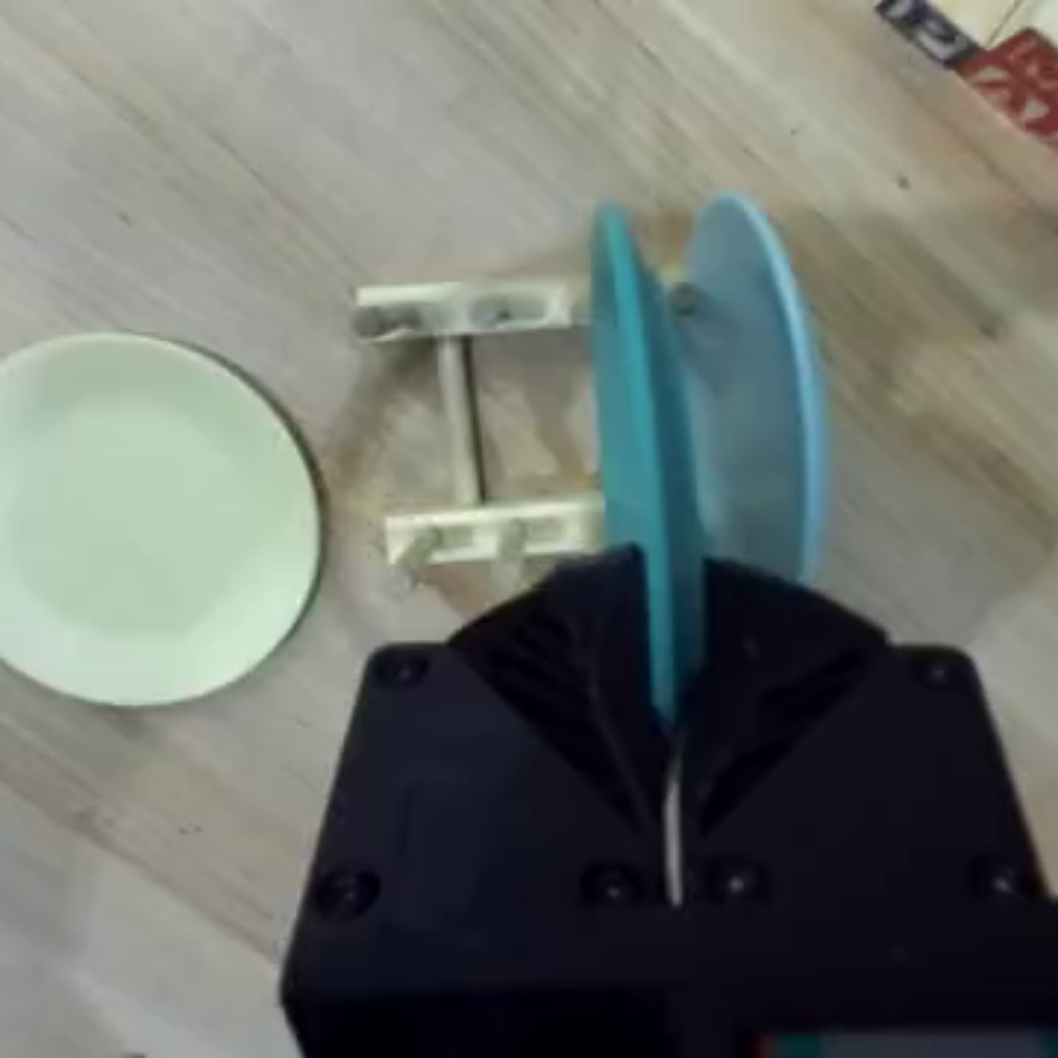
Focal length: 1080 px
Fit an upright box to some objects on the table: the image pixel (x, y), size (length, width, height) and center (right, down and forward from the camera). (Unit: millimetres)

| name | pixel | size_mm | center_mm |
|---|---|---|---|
| wooden block | [436, 310] | [65, 16, 19] | [-17, -66, 323] |

